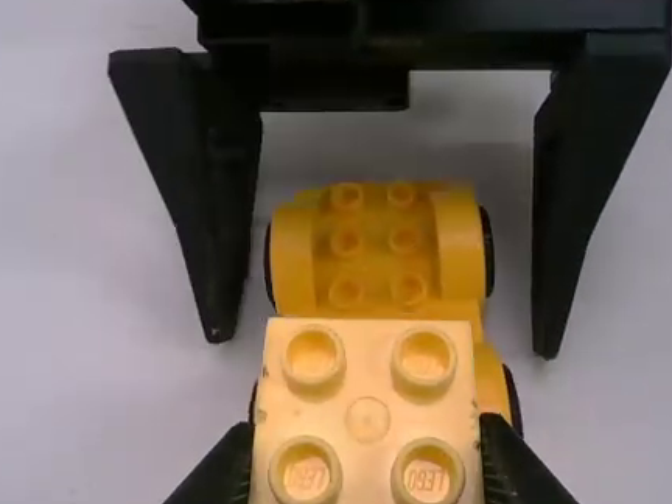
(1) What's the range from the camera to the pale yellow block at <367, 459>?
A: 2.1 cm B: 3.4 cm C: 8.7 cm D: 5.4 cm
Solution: C
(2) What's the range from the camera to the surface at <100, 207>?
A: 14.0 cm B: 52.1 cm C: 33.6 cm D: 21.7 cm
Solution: D
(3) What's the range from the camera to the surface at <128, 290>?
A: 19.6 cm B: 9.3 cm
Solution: A
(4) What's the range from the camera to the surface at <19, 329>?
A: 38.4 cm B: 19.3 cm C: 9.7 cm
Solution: B
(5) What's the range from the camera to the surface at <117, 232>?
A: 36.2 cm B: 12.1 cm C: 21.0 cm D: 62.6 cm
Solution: C
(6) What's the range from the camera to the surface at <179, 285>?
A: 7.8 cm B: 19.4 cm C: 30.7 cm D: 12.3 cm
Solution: B
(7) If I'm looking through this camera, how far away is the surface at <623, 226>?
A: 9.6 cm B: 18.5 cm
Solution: B
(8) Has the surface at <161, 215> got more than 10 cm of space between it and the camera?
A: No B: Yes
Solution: B
